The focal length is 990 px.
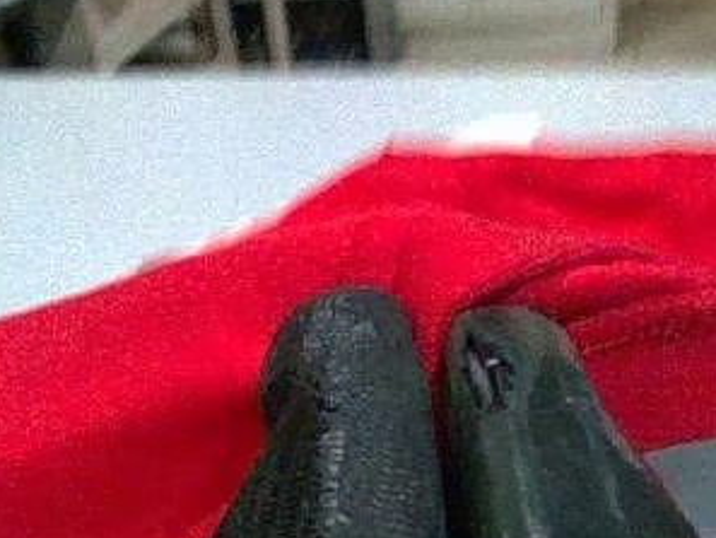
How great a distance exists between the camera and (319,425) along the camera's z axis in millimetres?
69

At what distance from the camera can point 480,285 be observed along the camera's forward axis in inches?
4.00

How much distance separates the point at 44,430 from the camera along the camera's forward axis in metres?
0.12

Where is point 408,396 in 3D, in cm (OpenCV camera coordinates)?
(0.4, 1.0, 7.4)

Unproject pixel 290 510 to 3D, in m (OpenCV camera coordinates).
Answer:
(-0.004, 0.016, 0.064)

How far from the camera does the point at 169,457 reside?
4.52 inches

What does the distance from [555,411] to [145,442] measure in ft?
0.19

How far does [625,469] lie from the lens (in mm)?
68

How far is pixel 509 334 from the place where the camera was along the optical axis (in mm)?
83

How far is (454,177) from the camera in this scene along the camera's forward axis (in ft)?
1.14

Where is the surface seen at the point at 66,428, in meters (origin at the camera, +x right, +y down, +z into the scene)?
(-0.035, 0.019, 0.117)

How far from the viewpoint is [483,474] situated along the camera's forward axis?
0.07m

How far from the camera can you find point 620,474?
0.07m
